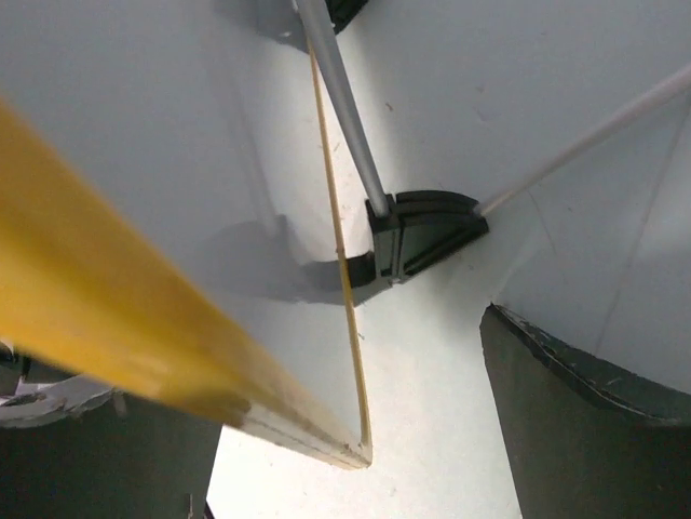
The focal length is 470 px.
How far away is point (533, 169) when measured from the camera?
148 millimetres

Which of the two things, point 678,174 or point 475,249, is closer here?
point 678,174

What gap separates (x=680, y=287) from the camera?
0.11 m

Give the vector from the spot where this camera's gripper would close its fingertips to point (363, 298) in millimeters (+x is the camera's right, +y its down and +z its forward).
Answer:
(2, -1, 50)

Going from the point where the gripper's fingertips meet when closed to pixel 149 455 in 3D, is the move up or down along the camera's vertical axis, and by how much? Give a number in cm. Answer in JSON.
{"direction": "down", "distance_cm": 1.9}

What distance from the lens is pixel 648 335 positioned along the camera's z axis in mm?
115

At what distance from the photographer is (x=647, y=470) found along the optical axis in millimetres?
62

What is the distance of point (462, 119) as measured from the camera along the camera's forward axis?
175 mm

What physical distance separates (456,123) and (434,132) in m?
0.01

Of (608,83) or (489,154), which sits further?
(489,154)

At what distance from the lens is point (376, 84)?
0.22 meters

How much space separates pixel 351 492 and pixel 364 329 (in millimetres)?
66

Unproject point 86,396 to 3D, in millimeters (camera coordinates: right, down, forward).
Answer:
(-42, 22, 76)

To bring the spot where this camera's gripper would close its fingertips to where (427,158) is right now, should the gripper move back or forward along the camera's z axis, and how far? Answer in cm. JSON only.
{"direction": "forward", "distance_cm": 3.7}

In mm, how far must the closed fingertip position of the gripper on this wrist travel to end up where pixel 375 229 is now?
28

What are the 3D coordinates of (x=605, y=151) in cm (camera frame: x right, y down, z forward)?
(7.5, -3.1, 13.1)

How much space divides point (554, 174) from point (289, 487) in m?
0.18

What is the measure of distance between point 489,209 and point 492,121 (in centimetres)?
3.3

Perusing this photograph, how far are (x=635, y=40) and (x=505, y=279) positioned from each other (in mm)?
79

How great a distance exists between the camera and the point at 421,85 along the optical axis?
19.5 centimetres

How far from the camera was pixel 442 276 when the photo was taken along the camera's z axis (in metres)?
0.17

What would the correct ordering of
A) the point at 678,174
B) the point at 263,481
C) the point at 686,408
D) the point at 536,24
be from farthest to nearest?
the point at 263,481 > the point at 536,24 > the point at 678,174 > the point at 686,408

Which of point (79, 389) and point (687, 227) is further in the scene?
point (687, 227)

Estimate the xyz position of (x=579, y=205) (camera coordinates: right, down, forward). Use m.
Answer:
(0.069, -0.016, 0.135)

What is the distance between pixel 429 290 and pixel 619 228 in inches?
2.71

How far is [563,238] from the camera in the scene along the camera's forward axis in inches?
5.40

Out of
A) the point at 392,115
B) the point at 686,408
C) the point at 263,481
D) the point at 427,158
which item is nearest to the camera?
the point at 686,408
